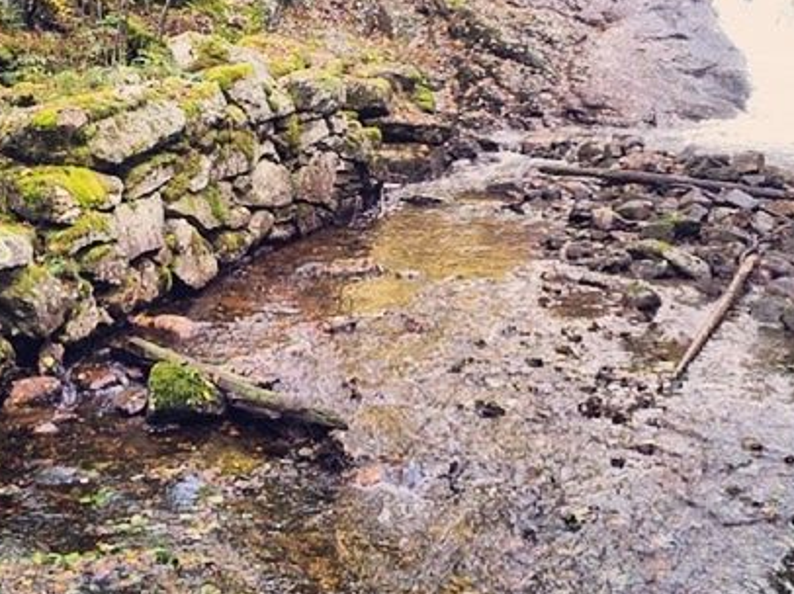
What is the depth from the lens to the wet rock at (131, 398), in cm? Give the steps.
Opposite edges: (109, 400), (147, 400)
Real size across the line of sight ≈ 17.6 cm
Size in pixels = 147 − 109 = 38 px
Focal length ≈ 1020 px
Depth = focal length × real size / size in pixels = 1020 × 17.6 / 38 = 472.4 cm
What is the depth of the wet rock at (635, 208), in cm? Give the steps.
Opposite edges: (616, 213), (655, 206)
Real size across the line of sight ≈ 29.9 cm
Size in pixels = √((655 − 616)² + (213 − 206)²) = 40 px
Depth = focal length × real size / size in pixels = 1020 × 29.9 / 40 = 762.5 cm
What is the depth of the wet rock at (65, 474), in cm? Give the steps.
Opposite edges: (34, 475), (90, 475)
Real size across the line of sight ≈ 22.6 cm
Size in pixels = 90 − 34 = 56 px
Depth = focal length × real size / size in pixels = 1020 × 22.6 / 56 = 411.6 cm
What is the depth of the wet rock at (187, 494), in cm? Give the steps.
Opposite edges: (166, 492), (202, 492)
Real size across the line of sight ≈ 14.3 cm
Size in pixels = 202 − 166 = 36 px
Depth = focal length × real size / size in pixels = 1020 × 14.3 / 36 = 405.2 cm
